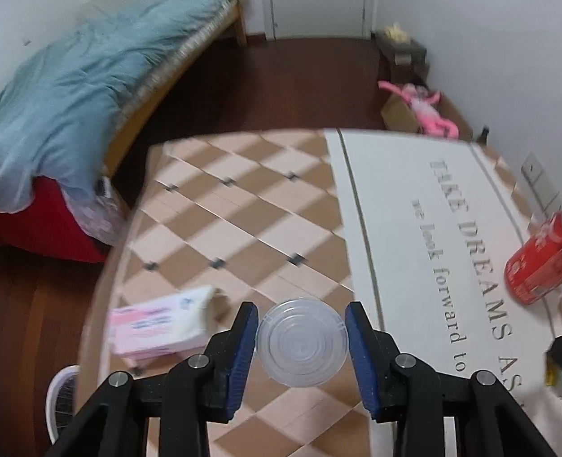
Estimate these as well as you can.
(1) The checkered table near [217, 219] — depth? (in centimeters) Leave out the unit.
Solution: 32.1
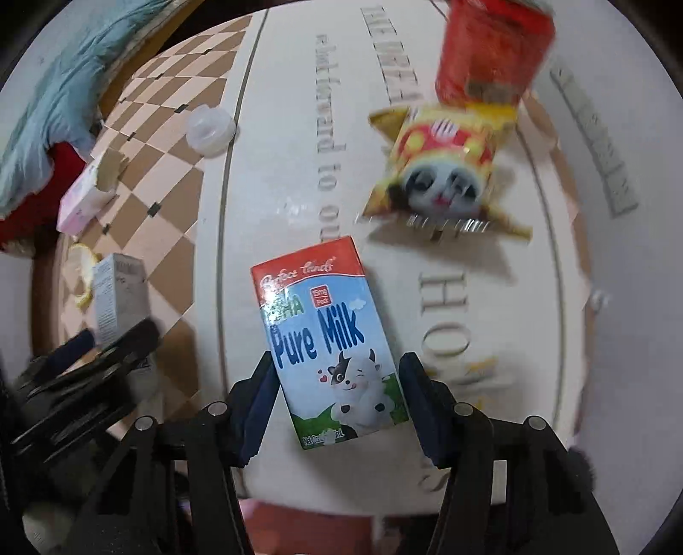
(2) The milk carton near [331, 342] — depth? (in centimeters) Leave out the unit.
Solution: 10.6
